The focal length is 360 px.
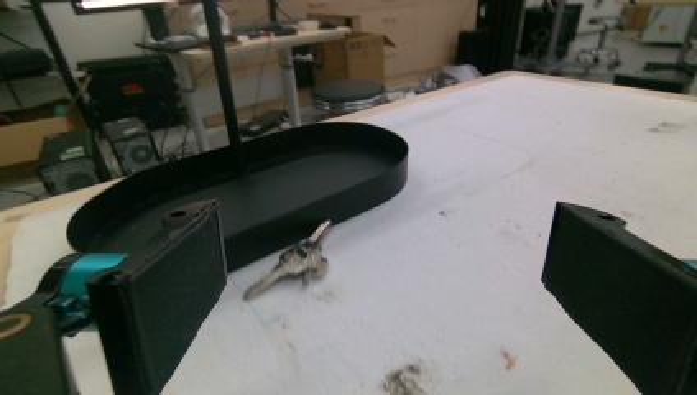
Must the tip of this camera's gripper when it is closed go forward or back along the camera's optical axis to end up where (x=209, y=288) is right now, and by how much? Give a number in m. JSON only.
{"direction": "back", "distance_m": 0.029}

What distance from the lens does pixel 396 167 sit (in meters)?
0.316

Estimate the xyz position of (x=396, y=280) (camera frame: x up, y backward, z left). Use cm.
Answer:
(-5.4, -23.5, -3.2)

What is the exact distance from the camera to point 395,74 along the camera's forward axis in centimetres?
336.1

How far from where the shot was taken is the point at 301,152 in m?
0.417

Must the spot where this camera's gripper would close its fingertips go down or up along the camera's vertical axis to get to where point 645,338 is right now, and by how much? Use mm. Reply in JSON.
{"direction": "down", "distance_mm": 17}

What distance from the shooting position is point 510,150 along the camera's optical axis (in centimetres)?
40.7

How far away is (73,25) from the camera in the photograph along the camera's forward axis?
7.954ft

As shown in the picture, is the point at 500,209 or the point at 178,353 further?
the point at 500,209

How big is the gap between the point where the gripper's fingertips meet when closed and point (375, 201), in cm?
20.0

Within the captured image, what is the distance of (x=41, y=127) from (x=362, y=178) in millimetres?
2168

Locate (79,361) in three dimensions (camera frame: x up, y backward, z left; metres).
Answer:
(-0.088, -0.191, 0.146)

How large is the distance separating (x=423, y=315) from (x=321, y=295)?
64 millimetres

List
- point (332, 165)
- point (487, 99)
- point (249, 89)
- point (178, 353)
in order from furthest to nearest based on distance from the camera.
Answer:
point (249, 89), point (487, 99), point (332, 165), point (178, 353)

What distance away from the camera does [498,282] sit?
0.230 m

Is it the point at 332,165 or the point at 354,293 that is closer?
the point at 354,293

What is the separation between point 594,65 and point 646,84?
2295mm

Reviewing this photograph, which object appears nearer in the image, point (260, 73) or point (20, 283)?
point (20, 283)

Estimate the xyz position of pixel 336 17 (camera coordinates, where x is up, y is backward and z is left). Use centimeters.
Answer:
(124.4, -245.2, 8.8)

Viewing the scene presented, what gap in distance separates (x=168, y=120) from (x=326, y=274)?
2.679 m

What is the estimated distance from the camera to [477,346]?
0.190 m

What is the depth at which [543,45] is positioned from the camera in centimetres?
390.4

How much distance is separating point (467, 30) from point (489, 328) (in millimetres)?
3887

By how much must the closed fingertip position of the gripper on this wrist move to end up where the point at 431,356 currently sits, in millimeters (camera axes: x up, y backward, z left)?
(-75, -72, -34)

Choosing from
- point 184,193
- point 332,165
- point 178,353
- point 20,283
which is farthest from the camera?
point 332,165

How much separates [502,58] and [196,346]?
1.662 meters

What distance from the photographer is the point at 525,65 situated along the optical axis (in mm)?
3795
